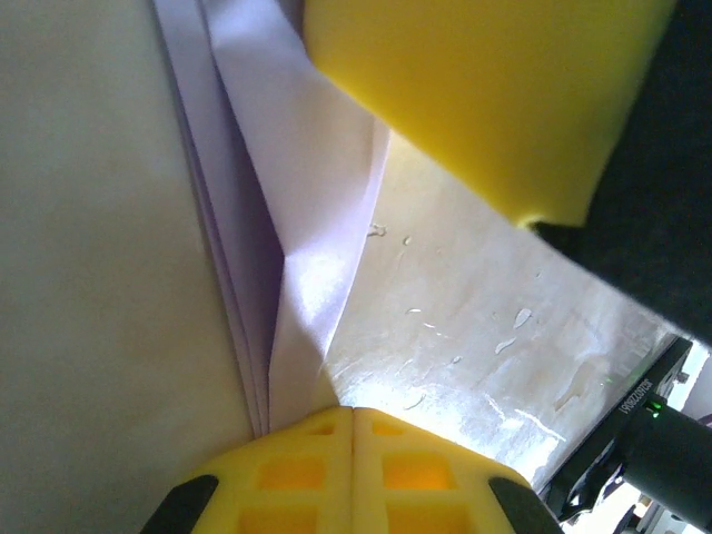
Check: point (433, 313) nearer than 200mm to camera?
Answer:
yes
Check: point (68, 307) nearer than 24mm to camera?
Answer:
no
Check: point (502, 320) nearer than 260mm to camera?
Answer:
yes
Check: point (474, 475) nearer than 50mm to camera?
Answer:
no
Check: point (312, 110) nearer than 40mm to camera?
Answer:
no
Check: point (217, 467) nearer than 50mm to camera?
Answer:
no
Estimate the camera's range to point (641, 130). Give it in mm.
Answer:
approx. 30mm
